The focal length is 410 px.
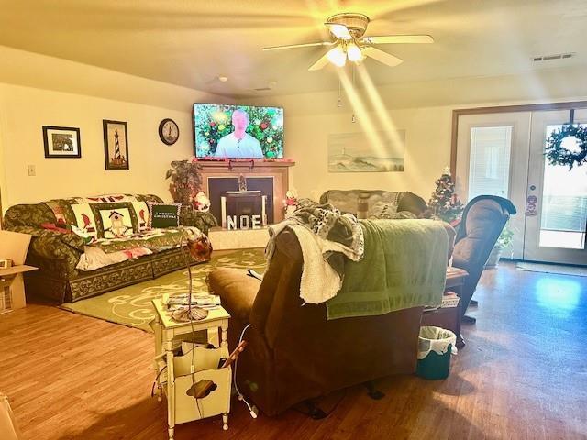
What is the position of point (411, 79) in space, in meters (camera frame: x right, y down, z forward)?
(1.64, -1.96, 5.70)

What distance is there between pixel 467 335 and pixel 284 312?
1.96 metres

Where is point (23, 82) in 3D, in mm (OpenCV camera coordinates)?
(-2962, -1503, 4492)

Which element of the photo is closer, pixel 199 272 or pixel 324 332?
pixel 324 332

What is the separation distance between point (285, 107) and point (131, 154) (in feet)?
8.80

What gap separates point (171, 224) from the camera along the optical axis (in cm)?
554

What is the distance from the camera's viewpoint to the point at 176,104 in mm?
6262

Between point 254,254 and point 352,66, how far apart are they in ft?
9.57

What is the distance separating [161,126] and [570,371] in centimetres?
569

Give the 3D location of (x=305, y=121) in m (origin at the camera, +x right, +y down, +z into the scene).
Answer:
(0.21, -1.71, 7.11)

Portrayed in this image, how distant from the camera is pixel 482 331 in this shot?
10.8 feet

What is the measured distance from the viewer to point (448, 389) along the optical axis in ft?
7.97

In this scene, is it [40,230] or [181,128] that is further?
[181,128]

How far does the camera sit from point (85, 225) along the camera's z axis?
15.6ft

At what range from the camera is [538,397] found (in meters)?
2.33

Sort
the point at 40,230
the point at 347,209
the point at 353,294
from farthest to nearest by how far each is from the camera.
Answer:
1. the point at 347,209
2. the point at 40,230
3. the point at 353,294

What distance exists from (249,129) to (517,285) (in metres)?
4.43

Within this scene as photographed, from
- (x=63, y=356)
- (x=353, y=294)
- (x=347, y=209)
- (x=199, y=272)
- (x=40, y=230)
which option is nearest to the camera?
(x=353, y=294)

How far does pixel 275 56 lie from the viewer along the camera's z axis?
451 cm

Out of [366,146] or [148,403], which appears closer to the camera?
[148,403]

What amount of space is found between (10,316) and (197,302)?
98.1 inches

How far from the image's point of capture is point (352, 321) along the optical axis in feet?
7.13

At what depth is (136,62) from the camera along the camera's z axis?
464 cm
